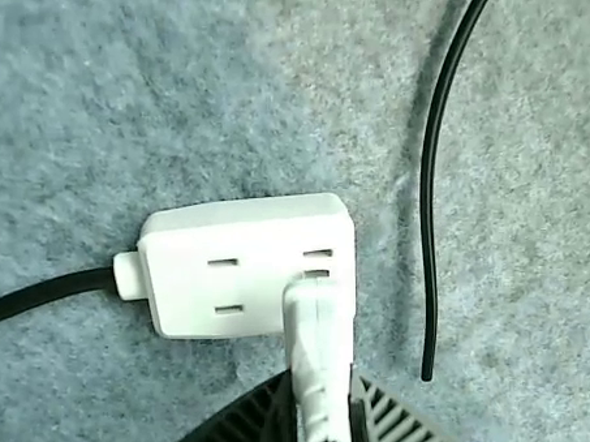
A straight line from the white two-prong plug seen at (314, 337) to the white rectangular outlet socket block seen at (227, 271) would be 3.1 centimetres long.
Measured across, the white two-prong plug comes to 1.1 centimetres.
The real-world length of the white two-prong plug comes to approximately 3.4 centimetres.
